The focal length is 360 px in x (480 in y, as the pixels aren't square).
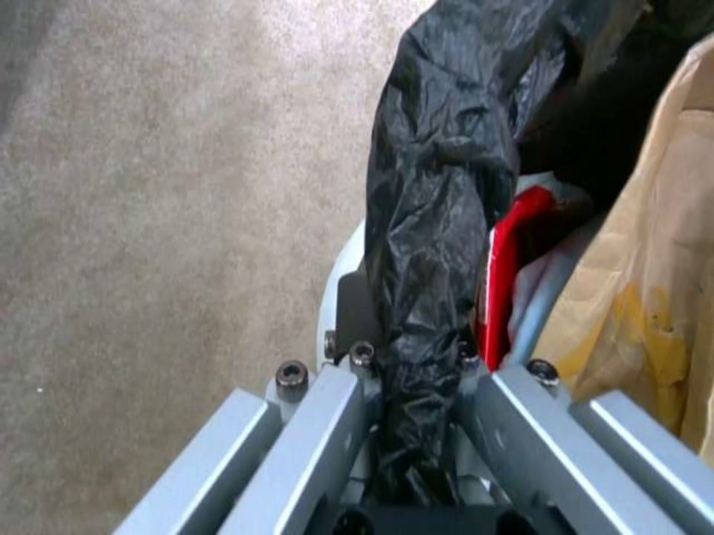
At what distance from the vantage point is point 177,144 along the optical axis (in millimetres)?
550

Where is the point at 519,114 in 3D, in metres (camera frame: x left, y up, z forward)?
(-0.051, 0.036, 0.112)

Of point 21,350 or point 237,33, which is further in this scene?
point 237,33

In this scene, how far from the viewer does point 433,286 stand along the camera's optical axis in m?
0.096

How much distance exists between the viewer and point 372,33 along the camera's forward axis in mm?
696

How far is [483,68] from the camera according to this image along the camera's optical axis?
0.331 ft

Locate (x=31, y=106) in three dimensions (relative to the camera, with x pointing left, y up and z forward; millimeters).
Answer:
(469, 175, 520)

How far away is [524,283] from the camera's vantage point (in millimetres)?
169

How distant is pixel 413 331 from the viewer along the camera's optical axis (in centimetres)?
9.6

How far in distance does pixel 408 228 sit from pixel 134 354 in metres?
0.472

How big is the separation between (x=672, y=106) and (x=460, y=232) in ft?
0.313

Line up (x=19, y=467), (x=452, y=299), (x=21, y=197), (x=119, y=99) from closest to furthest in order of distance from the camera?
(x=452, y=299)
(x=19, y=467)
(x=21, y=197)
(x=119, y=99)

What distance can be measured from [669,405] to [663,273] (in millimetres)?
39

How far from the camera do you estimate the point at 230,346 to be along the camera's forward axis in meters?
0.483

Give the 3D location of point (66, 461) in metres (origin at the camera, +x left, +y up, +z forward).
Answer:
(0.331, -0.166, 0.411)

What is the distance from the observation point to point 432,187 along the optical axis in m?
0.099

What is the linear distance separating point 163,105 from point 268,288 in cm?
28.1

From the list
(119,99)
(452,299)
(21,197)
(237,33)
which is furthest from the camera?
(237,33)

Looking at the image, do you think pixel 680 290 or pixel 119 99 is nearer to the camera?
pixel 680 290

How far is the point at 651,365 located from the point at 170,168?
0.575 m

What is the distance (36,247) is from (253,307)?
0.283 metres

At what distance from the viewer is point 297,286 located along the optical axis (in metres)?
0.526
